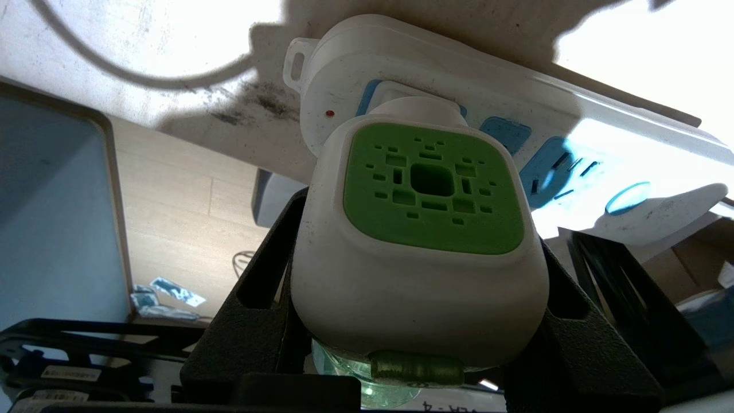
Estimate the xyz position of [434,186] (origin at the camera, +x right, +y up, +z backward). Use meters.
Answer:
(0.016, 0.006, -0.088)

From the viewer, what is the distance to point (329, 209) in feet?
0.249

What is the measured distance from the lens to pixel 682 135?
0.482 feet

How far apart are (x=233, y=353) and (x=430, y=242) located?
1.76 inches

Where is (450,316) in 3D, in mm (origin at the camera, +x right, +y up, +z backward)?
(16, -20, -71)

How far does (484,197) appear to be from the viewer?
82 millimetres

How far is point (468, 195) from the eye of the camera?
82 mm

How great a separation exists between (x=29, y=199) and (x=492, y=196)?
4.218ft

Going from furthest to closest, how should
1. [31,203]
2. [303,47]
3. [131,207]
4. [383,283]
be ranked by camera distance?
[131,207]
[31,203]
[303,47]
[383,283]

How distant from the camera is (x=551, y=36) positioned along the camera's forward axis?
133 mm

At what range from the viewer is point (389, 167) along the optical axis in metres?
0.083

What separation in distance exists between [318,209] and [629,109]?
137 mm

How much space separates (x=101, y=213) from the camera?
134.9cm

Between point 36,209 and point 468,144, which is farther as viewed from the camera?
point 36,209

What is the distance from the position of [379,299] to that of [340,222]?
0.017m

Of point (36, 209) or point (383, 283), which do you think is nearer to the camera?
point (383, 283)

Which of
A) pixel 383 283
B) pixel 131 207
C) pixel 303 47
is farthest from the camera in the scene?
pixel 131 207

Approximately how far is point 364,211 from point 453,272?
21 millimetres

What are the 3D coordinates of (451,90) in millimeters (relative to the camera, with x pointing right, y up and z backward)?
(28, 41, -125)

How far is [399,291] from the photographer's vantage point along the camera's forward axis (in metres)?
0.070

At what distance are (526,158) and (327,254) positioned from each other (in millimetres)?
106

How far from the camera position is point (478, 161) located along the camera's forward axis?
8.9 cm
